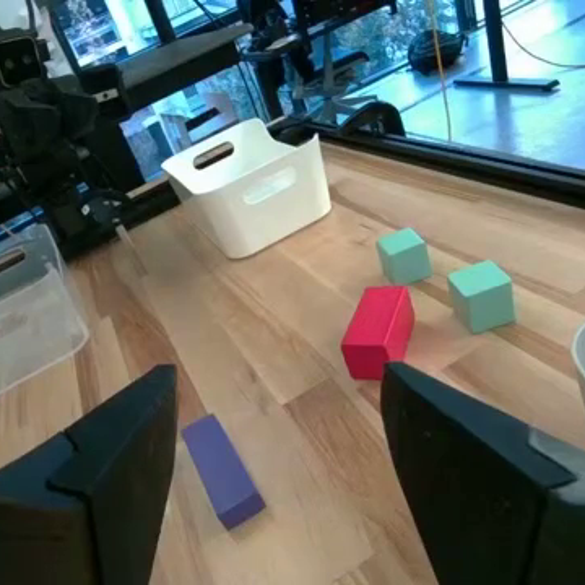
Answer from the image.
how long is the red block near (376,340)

2.6 in

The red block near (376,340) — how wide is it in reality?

1.6 in

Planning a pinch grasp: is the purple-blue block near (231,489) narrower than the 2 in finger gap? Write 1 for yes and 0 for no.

1

